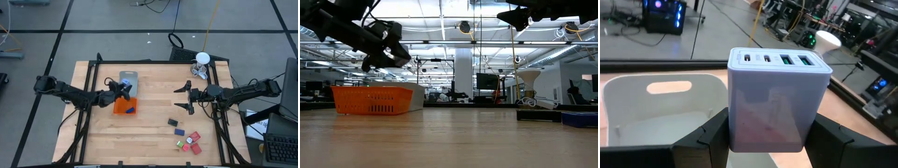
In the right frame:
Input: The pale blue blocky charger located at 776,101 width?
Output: 1.8 in
